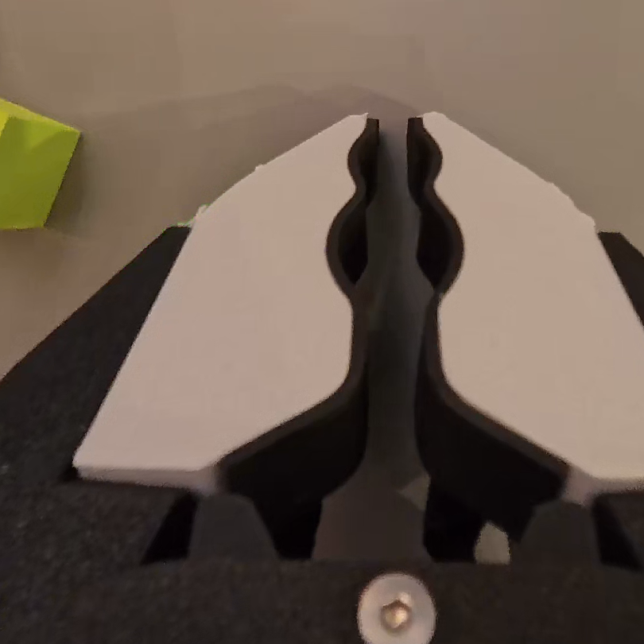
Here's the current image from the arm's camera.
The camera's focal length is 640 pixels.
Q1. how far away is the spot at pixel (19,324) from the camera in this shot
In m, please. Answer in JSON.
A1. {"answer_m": 0.167}

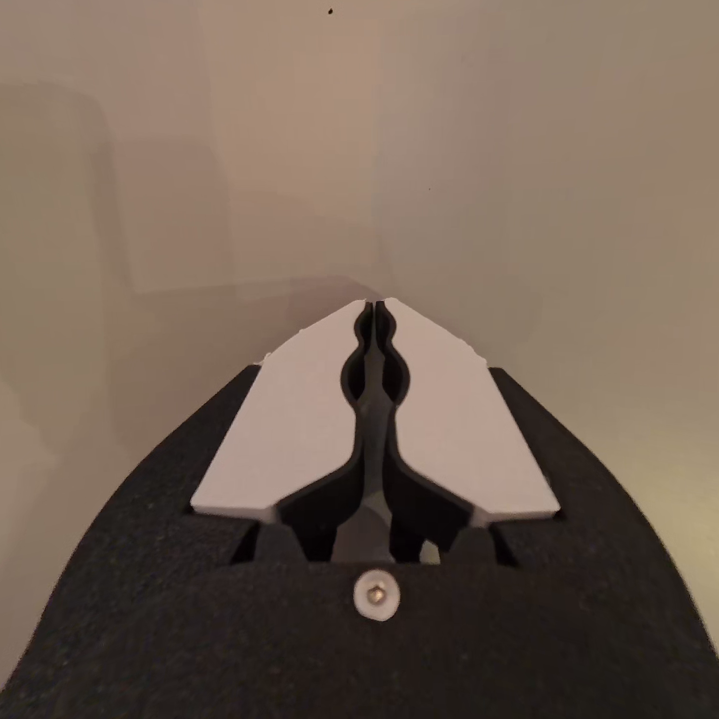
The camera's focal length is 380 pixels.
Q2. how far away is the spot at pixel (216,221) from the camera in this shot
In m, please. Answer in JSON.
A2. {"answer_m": 0.151}

